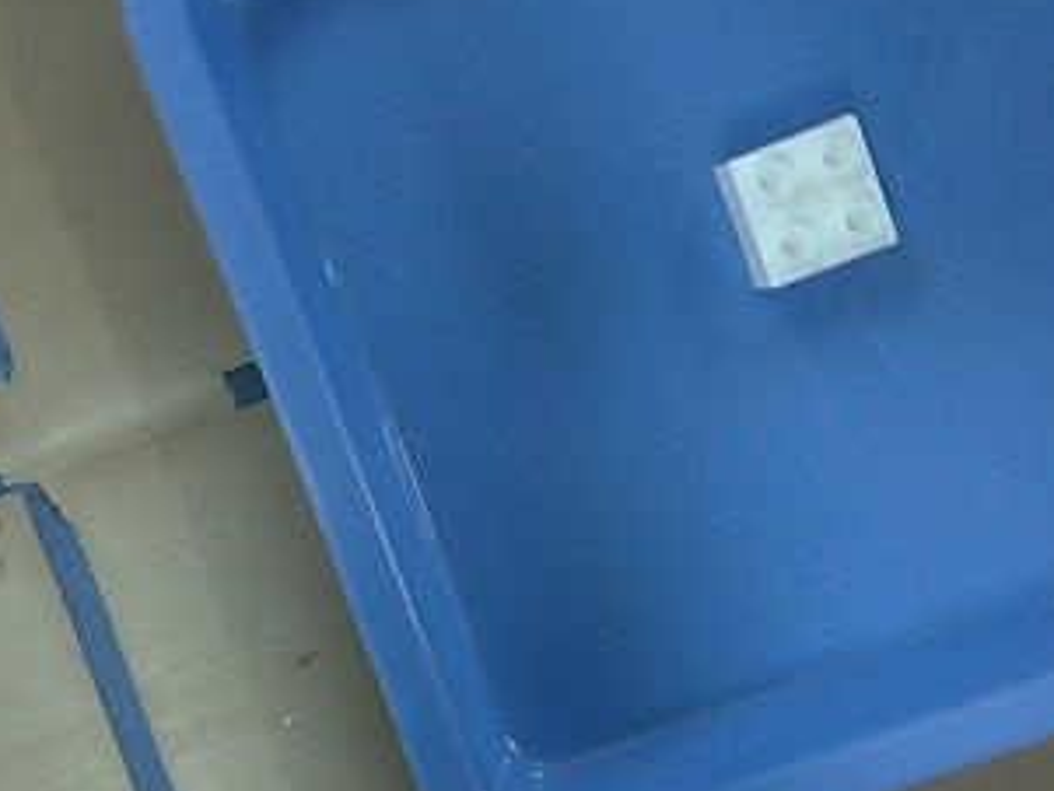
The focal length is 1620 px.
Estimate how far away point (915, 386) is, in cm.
41.3
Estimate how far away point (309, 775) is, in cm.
43.3
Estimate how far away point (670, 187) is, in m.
0.41
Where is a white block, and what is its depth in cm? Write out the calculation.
Location: (803, 201)
Opposite edges: (737, 228), (875, 178)
Span in pixels = √((875 - 737)² + (228 - 178)²) = 147 px
True span ≈ 3.5 cm
Distance from the camera = focal length × true span / span in pixels = 1620 × 3.5 / 147 = 38.6 cm
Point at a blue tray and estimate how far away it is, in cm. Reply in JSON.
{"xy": [712, 554], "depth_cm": 42.1}
